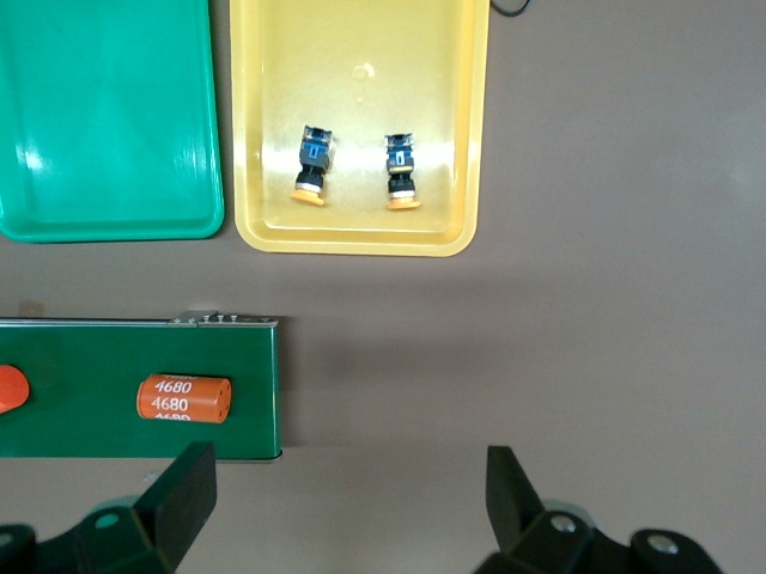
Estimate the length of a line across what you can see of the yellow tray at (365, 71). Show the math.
True size ≈ 26.4 cm
Edge pixels: (233, 127), (481, 127)
Size in the image = 481 - 233 = 248 px
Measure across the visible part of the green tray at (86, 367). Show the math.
True size ≈ 26.1 cm
Edge pixels: (31, 388), (277, 388)
Size in the image = 277 - 31 = 246 px
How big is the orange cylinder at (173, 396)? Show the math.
True size ≈ 9.1 cm
Edge pixels: (138, 394), (230, 401)
Size in the image = √((230 - 138)² + (401 - 394)²) = 92 px
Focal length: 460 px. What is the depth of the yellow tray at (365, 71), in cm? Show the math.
Distance from the camera = focal length · true size / size in the image = 460 · 26.4 / 248 = 49.0 cm
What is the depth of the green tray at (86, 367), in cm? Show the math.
Distance from the camera = focal length · true size / size in the image = 460 · 26.1 / 246 = 48.8 cm
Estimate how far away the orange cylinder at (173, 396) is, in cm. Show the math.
Distance from the camera = focal length · true size / size in the image = 460 · 9.1 / 92 = 45.5 cm
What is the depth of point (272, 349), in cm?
49.6
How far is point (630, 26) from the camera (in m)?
0.503
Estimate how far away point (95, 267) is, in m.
0.539
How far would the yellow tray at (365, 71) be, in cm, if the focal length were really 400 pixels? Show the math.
Distance from the camera = focal length · true size / size in the image = 400 · 26.4 / 248 = 42.6 cm
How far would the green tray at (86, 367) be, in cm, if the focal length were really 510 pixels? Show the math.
Distance from the camera = focal length · true size / size in the image = 510 · 26.1 / 246 = 54.1 cm
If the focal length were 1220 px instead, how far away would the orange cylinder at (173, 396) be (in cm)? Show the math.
Distance from the camera = focal length · true size / size in the image = 1220 · 9.1 / 92 = 120.7 cm
